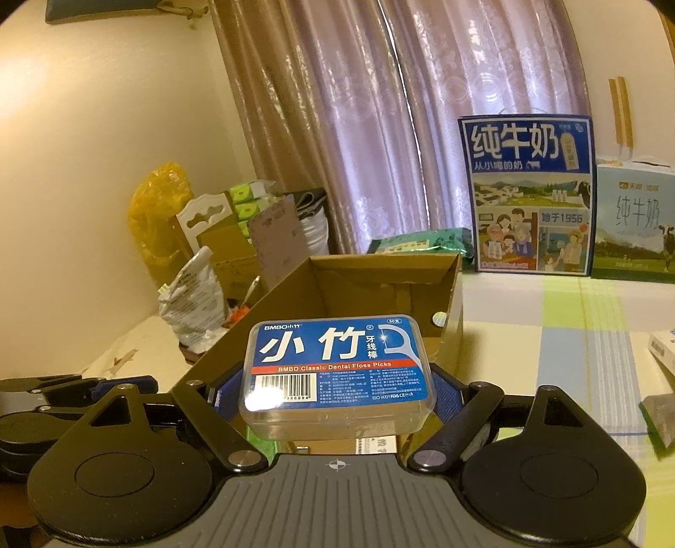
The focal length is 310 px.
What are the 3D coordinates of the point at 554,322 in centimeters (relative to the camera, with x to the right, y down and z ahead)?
(31.6, 4.6, 38.0)

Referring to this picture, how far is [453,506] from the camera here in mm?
43

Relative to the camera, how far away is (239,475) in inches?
2.08

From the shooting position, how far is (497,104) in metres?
1.073

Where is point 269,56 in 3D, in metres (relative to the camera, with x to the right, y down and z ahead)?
(-0.378, -1.315, 1.381)

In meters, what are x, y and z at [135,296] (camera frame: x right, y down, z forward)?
(-1.029, 0.029, 1.378)

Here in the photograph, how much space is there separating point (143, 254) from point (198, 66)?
1242 mm

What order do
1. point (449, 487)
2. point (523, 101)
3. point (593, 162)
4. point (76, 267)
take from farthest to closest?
1. point (76, 267)
2. point (523, 101)
3. point (593, 162)
4. point (449, 487)

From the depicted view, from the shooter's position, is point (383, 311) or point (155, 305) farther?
point (155, 305)

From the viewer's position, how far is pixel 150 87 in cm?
124.1

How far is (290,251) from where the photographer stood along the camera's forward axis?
4.416 ft

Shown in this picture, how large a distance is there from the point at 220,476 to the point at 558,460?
0.234 feet

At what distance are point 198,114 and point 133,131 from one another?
0.458 metres

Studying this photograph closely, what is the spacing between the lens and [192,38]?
137.9 cm

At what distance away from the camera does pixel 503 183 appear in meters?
0.440

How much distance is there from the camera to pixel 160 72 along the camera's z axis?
1.268m

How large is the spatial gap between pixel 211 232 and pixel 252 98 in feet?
3.427

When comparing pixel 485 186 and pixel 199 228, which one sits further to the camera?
pixel 199 228

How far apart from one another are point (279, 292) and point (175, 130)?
1.624 metres

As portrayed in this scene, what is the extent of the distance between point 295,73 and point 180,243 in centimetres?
105.1

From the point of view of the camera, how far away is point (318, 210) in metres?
1.535

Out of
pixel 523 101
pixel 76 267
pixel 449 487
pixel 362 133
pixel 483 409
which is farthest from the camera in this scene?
pixel 362 133

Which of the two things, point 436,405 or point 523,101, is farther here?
point 523,101
